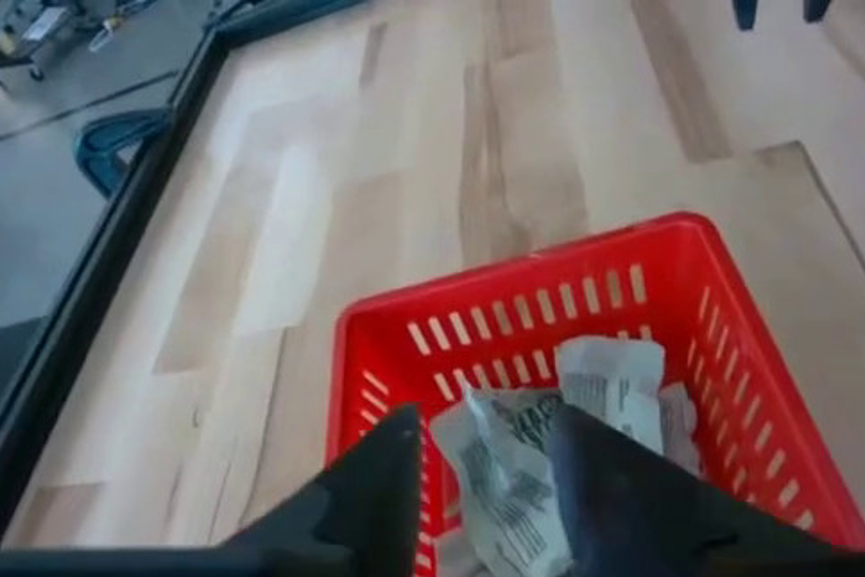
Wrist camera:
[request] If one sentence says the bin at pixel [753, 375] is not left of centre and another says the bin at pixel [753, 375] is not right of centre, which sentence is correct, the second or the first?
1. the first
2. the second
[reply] 1
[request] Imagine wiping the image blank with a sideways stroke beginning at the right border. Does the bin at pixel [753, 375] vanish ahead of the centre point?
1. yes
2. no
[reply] 1
